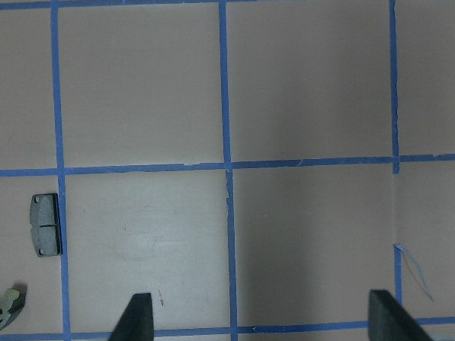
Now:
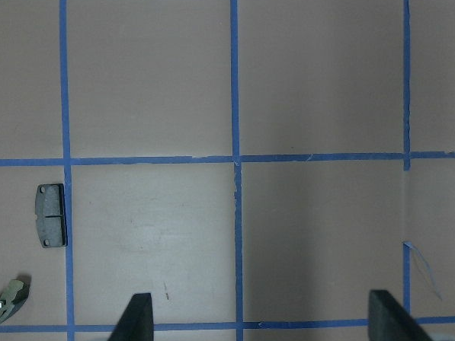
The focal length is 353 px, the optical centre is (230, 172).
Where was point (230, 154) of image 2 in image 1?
[222, 161]
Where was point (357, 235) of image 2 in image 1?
[348, 238]
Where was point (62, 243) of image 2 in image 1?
[57, 252]
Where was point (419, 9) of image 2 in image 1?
[405, 15]
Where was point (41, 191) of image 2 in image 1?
[35, 201]
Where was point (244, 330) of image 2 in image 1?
[238, 335]
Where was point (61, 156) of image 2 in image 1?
[55, 166]
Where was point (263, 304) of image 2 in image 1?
[257, 309]
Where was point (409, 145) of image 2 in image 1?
[398, 149]
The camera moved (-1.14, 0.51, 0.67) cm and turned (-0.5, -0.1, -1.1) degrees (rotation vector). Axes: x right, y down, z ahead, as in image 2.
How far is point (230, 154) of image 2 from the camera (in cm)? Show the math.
Match in image 1: (222, 161)
Lens distortion: small
With the camera's turn undone = (222, 161) rotated by (0.5, 0.1, 1.1) degrees = (223, 158)
Parallax in x = 223 − 230 = -7 px, too small to triangulate
Estimated depth ≈ 50.3 cm
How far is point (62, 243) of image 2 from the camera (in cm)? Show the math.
Match in image 1: (57, 252)
Lens distortion: small
With the camera's turn undone = (57, 252) rotated by (0.5, 0.1, 1.1) degrees = (57, 245)
Parallax in x = 57 − 62 = -5 px, too small to triangulate
Estimated depth ≈ 49.4 cm
